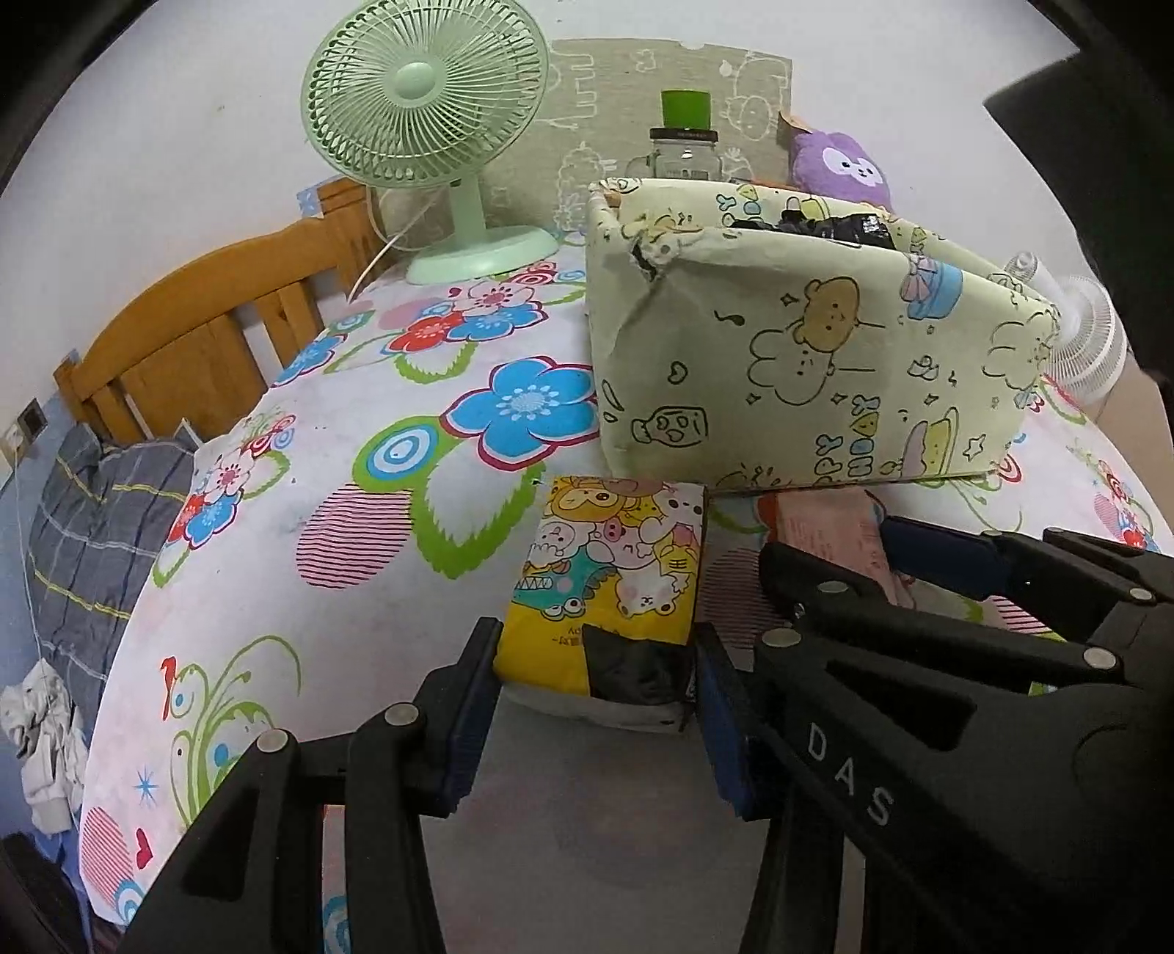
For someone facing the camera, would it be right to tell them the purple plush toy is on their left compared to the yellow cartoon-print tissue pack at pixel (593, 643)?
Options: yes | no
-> yes
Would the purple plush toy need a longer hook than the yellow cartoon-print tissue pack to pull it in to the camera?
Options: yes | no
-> yes
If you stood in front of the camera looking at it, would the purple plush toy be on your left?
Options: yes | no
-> yes
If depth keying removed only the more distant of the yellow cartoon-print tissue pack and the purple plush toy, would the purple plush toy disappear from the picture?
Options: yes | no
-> yes
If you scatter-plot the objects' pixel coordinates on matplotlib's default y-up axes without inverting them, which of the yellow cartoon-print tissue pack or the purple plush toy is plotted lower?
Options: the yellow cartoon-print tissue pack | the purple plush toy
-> the purple plush toy
